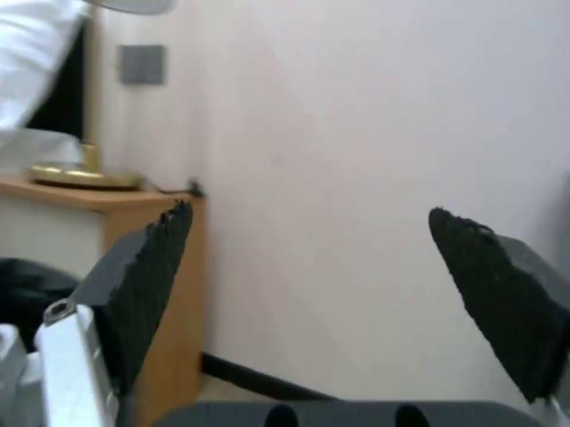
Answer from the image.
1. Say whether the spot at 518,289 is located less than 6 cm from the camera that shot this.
No.
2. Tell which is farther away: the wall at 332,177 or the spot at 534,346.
I'd go with the wall at 332,177.
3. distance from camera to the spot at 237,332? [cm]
Maybe 89 cm.
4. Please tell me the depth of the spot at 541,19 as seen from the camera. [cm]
Somewhere near 64 cm.
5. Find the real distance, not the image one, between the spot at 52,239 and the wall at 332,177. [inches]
Looks like 25 in.
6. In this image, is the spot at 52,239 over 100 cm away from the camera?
No.
